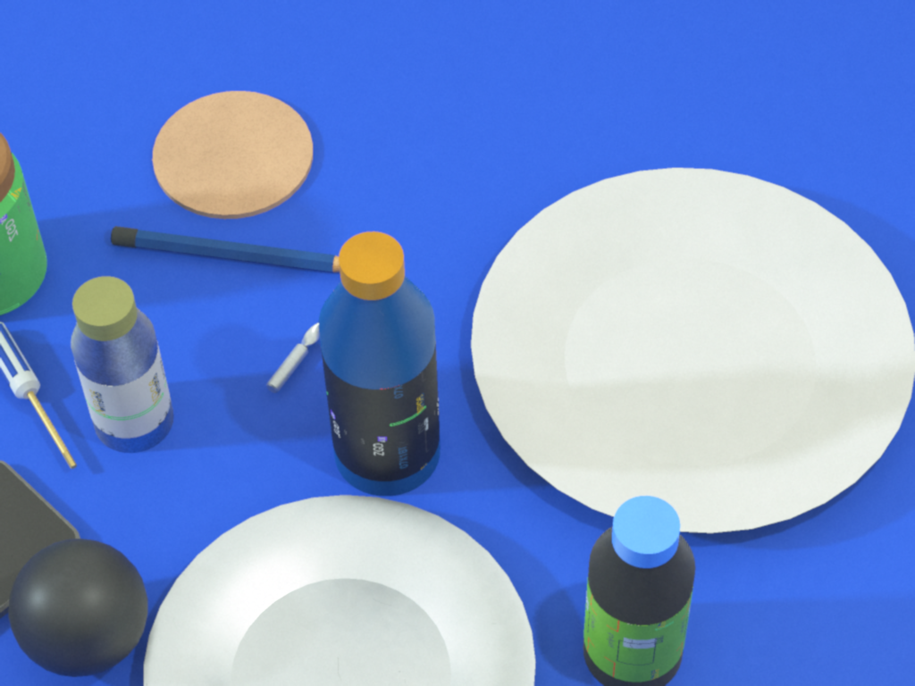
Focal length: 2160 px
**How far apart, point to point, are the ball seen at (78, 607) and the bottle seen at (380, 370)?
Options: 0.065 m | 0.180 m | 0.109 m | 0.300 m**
0.180 m

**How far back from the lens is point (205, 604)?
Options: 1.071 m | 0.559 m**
1.071 m

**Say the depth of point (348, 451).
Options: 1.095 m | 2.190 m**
1.095 m

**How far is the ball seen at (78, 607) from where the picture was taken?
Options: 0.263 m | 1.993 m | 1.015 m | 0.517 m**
1.015 m

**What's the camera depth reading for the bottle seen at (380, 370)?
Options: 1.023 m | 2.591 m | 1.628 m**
1.023 m

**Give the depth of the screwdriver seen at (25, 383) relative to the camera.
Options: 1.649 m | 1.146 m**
1.146 m

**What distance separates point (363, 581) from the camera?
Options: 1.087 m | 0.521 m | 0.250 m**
1.087 m

